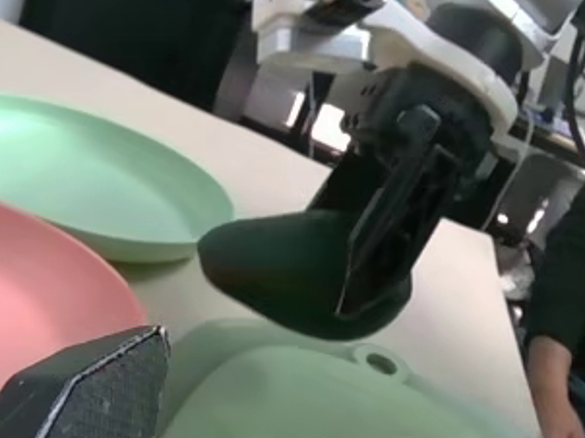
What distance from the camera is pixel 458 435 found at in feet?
1.222

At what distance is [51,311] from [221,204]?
19.1 centimetres

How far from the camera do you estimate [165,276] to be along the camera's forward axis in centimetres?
42.9

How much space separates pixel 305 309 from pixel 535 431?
7.54 inches

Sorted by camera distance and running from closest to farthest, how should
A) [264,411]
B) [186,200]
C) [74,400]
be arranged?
[74,400], [264,411], [186,200]

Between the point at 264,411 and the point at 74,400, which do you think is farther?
the point at 264,411

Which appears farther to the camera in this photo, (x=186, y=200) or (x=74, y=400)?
(x=186, y=200)

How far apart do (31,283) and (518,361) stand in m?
0.320

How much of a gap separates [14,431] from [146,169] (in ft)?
1.653

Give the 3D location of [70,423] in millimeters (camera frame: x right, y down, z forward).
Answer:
(-21, 19, 72)

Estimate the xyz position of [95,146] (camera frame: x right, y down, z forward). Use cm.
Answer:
(-14.1, -5.2, 57.2)

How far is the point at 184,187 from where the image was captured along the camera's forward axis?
543 mm

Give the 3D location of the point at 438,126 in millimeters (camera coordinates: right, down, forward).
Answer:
(55, -34, 282)

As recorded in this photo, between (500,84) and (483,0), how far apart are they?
1.33 inches

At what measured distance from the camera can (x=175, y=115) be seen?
2.556ft

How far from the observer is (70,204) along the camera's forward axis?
18.74 inches

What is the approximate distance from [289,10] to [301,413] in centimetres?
17.2

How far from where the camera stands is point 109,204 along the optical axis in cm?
49.9

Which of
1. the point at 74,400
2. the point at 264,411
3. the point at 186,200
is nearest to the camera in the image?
the point at 74,400

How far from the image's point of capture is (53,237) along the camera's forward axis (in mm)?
375

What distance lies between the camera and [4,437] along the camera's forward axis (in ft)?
0.220

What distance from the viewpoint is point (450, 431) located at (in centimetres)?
37.3
